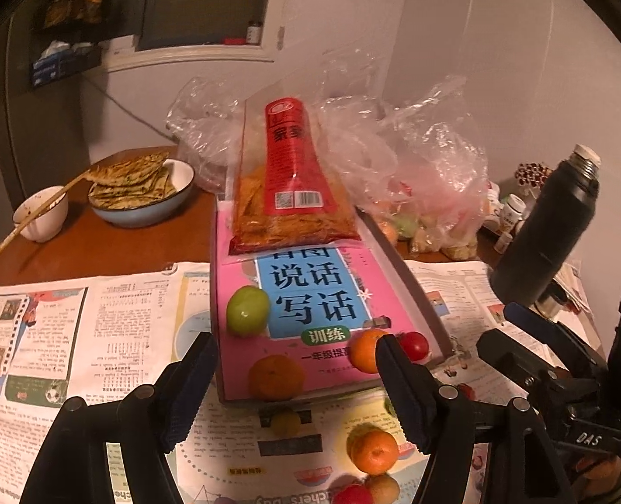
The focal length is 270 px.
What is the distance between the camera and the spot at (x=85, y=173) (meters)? 0.297m.
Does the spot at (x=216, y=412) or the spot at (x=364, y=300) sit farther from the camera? The spot at (x=364, y=300).
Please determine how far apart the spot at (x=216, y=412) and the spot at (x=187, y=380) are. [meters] 0.145m.
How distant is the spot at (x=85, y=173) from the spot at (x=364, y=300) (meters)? 0.448m.
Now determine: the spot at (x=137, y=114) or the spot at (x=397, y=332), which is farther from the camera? The spot at (x=137, y=114).
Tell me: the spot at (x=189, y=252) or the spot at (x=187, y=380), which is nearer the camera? The spot at (x=187, y=380).
